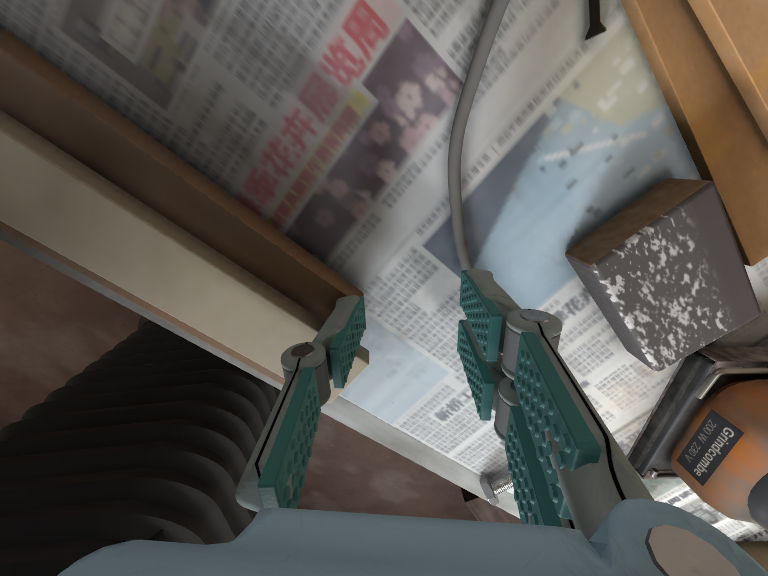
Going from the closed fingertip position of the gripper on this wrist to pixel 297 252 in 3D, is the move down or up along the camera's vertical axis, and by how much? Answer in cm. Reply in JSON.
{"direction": "up", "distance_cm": 3.6}

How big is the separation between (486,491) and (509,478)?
21mm

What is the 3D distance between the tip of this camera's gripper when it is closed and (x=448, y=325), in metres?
0.056

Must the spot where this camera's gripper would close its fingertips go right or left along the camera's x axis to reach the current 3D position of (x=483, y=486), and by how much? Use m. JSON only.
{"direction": "right", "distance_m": 0.067}

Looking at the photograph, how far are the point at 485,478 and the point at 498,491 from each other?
12 millimetres

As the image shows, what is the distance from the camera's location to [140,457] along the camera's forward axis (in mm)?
391

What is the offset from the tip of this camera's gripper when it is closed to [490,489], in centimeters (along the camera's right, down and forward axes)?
(7.2, 14.0, 9.8)

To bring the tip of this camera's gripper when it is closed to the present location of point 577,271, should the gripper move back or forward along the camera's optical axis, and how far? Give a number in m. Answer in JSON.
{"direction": "forward", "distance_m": 0.031}

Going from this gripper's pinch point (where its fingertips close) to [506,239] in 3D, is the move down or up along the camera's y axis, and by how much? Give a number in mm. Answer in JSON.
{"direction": "up", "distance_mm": 45}

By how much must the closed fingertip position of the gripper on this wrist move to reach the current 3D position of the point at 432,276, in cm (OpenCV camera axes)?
(1.5, -2.5, 3.5)

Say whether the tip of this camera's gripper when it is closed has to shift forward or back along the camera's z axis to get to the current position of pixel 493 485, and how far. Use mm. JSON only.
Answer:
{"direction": "forward", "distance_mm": 102}

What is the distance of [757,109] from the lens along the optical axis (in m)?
0.126

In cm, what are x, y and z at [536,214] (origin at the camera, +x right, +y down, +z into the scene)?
(8.0, -3.9, 15.1)

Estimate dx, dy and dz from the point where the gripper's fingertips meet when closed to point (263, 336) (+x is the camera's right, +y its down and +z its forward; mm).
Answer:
(-71, 5, 11)

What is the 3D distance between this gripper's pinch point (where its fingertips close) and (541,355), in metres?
0.065

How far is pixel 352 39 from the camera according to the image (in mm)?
118

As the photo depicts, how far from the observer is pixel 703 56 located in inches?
4.77

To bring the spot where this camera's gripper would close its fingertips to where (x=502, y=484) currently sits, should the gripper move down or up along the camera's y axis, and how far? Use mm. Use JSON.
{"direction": "down", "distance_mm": 137}

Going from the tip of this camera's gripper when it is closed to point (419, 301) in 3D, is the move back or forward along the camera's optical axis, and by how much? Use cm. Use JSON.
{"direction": "forward", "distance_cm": 4.1}
